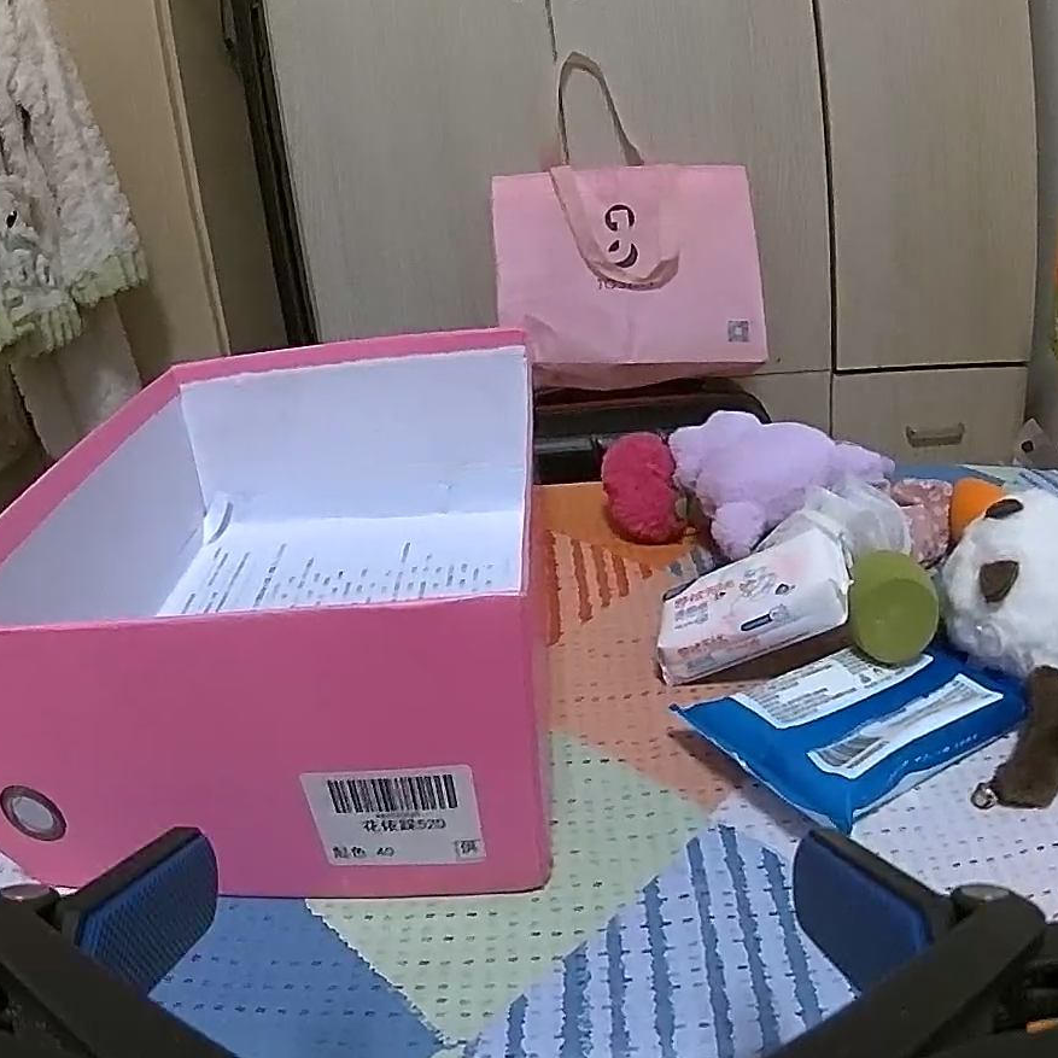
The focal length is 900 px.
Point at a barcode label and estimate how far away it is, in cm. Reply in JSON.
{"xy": [398, 814], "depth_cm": 26.3}
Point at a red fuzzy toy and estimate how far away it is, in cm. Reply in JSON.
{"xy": [637, 471], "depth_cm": 47.0}
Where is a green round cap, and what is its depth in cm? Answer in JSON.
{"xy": [893, 607], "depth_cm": 33.0}
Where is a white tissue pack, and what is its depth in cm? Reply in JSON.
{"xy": [752, 607], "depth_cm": 34.5}
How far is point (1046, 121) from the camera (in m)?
0.982
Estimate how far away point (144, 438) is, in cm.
44.5
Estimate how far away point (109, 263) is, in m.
1.044
